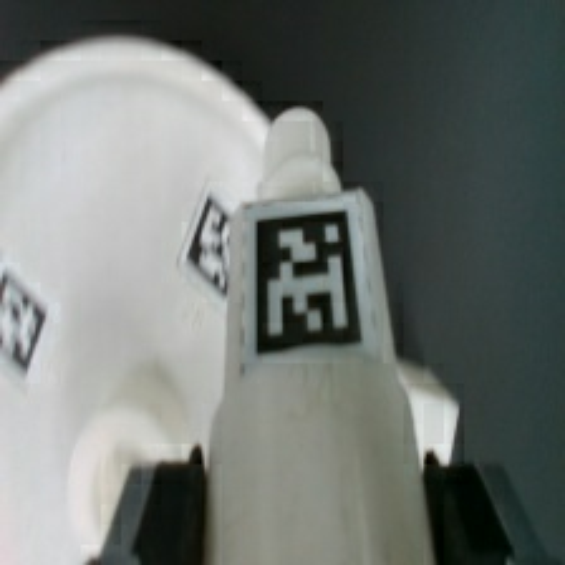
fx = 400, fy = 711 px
The surface at <155, 425> closer than 350 millimeters to the lens? Yes or no? -> Yes.
Which is the more faraway one, the surface at <500, 427> or the surface at <46, 160>? -> The surface at <500, 427> lies farther out.
Is it the surface at <46, 66> or the surface at <518, 119> that's closer to the camera? -> The surface at <46, 66> sits closer.
How far off is the surface at <450, 399> from whoever took this picture? -> I'd say 168 millimeters.
Report the depth value at the surface at <6, 354>. -> 175 millimeters, roughly.
Now find how far the surface at <500, 427> is from the surface at <450, 399>. -> 48 millimeters or so.
